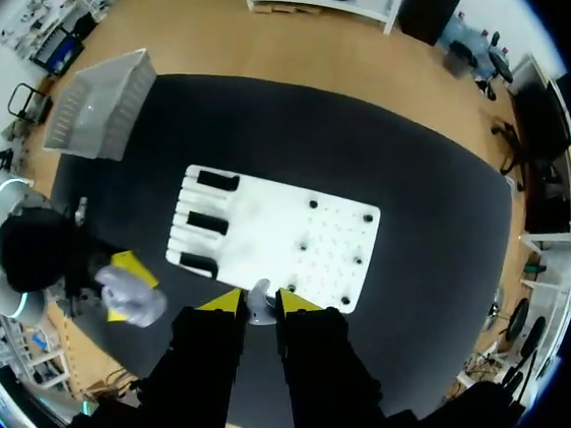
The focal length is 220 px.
What distance separates point x=161, y=123 from the camera?
Answer: Approximately 32.5 centimeters.
Tell me the distance from the viewpoint to point x=256, y=204.
Answer: Approximately 29.8 centimeters.
Give me the range from the camera to point x=121, y=88.
Answer: Point x=121, y=88 sits about 24.9 centimeters away.
What's the straight distance from point x=428, y=157 over to point x=426, y=335?
Answer: Just about 31.2 centimeters.
camera to point x=168, y=307 distance pls
Answer: About 30.1 centimeters.
i need the depth for point x=426, y=335
Answer: 27.8 centimeters.
